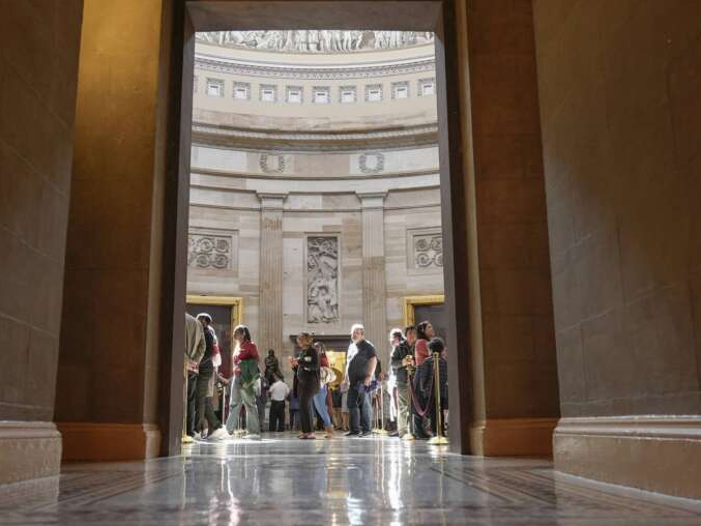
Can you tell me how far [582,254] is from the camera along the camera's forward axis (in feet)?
10.3

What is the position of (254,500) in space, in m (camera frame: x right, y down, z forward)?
(-0.30, 0.74, 2.09)

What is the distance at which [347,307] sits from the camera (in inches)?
746

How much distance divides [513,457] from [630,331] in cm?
250

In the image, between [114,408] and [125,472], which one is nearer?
[125,472]

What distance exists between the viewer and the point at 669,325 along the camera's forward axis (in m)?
2.38

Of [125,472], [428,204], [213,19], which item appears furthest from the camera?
[428,204]

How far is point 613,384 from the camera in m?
2.82

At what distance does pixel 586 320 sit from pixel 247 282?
53.6ft

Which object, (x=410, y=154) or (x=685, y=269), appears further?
(x=410, y=154)

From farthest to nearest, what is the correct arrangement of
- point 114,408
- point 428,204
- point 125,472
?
point 428,204 → point 114,408 → point 125,472

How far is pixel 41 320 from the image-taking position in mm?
3035

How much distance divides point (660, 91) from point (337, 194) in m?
17.5

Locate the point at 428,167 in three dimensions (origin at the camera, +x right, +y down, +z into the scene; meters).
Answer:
(2.16, -2.68, 19.50)

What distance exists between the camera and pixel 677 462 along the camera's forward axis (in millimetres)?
2242

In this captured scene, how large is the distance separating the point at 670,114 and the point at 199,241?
1725 centimetres

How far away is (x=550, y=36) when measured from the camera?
11.9 ft

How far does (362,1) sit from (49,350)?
4407 millimetres

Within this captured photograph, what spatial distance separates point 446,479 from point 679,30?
1909 millimetres

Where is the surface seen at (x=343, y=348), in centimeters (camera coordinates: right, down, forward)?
(-21, 234, 1865)

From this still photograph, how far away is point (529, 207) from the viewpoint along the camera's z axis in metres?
5.48

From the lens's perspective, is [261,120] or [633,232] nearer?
[633,232]

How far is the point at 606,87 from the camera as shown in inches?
115
